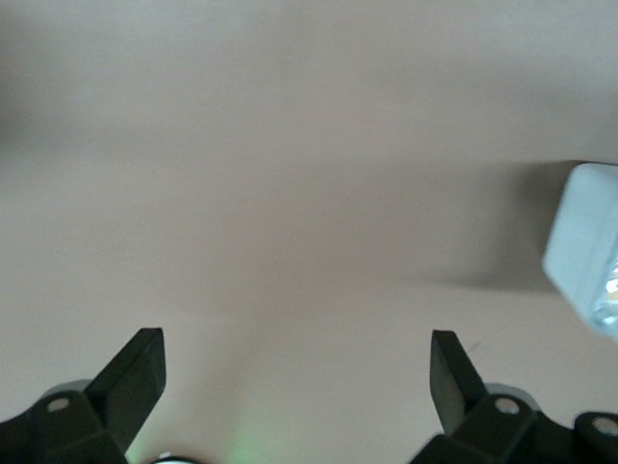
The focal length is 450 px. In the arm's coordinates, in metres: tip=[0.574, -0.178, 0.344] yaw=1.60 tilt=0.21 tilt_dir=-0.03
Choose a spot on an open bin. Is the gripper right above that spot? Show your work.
Open bin: pixel (603, 253)
Going straight down, the gripper lands at: (320, 150)
Error right in the picture: about 0.266 m
Error up in the picture: about -0.078 m
Picture right, in the arm's axes = (cos(yaw), sin(yaw)) = (cos(1.60), sin(1.60)) = (-0.029, 1.000)
Picture up, in the arm's axes = (-sin(yaw), cos(yaw)) = (-1.000, -0.029)
Move = error right * picture right + error up * picture up = 0.266 * (-0.029, 1.000) + (-0.078) * (-1.000, -0.029) = (0.070, 0.268) m
Goal = tip + move = (0.574, -0.178) + (0.070, 0.268) = (0.644, 0.090) m
Length of the move = sqrt(0.070^2 + 0.268^2) = 0.277 m
Lined up (within 0.02 m)? 0.277 >= 0.02, so no
